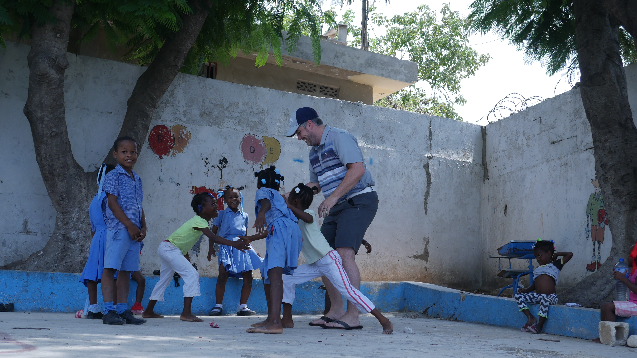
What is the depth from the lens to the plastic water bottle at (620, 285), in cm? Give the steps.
Edge pixels: (621, 257), (621, 300)
Real size across the line of sight ≈ 36.2 cm
Size in pixels = 300 - 257 = 43 px
Focal length ≈ 530 px
Distance from the camera = focal length × real size / size in pixels = 530 × 36.2 / 43 = 446.2 cm
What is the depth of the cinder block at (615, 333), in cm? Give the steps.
Edge pixels: (598, 331), (628, 331)
Real size across the line of sight ≈ 22.8 cm
Size in pixels = 628 - 598 = 30 px
Distance from the camera = focal length × real size / size in pixels = 530 × 22.8 / 30 = 402.8 cm
